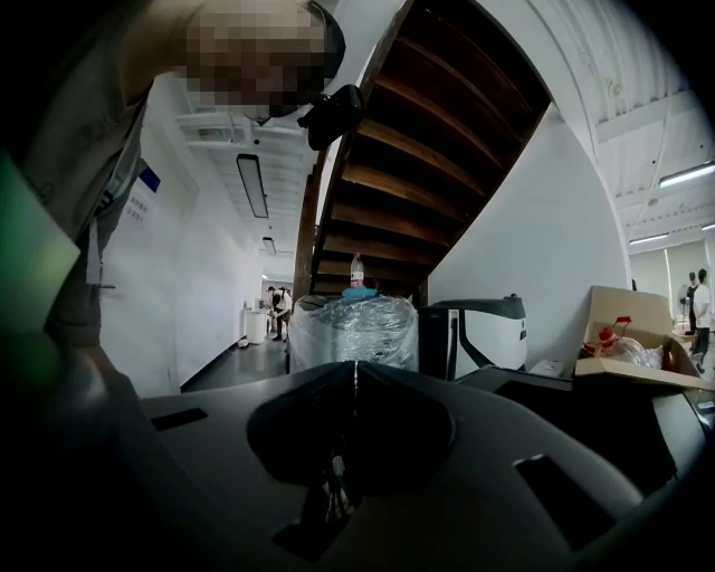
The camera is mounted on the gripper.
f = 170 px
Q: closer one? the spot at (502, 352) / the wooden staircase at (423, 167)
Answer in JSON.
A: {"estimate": "spot at (502, 352)"}
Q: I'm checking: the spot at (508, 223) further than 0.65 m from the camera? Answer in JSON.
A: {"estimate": true}
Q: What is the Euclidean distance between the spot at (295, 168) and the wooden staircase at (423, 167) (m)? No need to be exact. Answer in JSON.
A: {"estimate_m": 1.6}
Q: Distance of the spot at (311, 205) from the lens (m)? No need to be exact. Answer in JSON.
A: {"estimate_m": 1.5}
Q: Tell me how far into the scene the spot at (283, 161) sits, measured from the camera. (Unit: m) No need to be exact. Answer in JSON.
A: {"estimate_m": 1.6}
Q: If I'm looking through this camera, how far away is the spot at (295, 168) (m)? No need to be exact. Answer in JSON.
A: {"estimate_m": 1.7}
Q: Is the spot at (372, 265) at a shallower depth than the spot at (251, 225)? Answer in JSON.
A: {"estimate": true}
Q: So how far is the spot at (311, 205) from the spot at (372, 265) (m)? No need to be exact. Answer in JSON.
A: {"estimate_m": 0.9}
